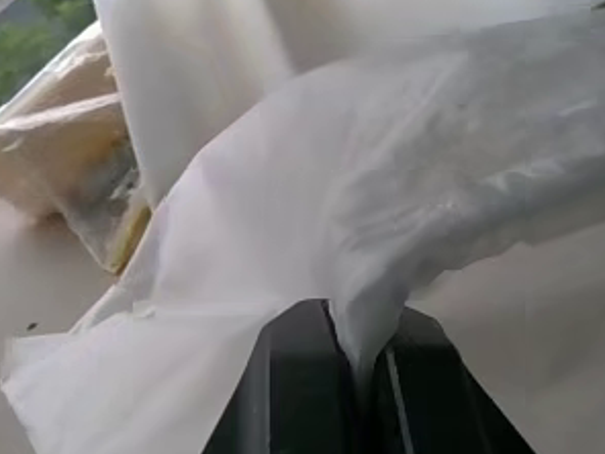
Q: I want the one farther from the camera, the spot at pixel (123, 15) or the spot at pixel (381, 405). Answer in a sentence.
A: Between the spot at pixel (123, 15) and the spot at pixel (381, 405), the greater distance from the camera belongs to the spot at pixel (123, 15).
Q: I need to know which is nearer the camera, the spot at pixel (405, 320) or the spot at pixel (448, 11). Answer in a sentence.
A: In this photo, of the spot at pixel (405, 320) and the spot at pixel (448, 11), the one closer to the camera is the spot at pixel (405, 320).
Q: I want to know how far the spot at pixel (48, 135) is from the camera. Roughly is fine. Answer in a sentence.
A: From the lens, the spot at pixel (48, 135) is about 376 mm away.
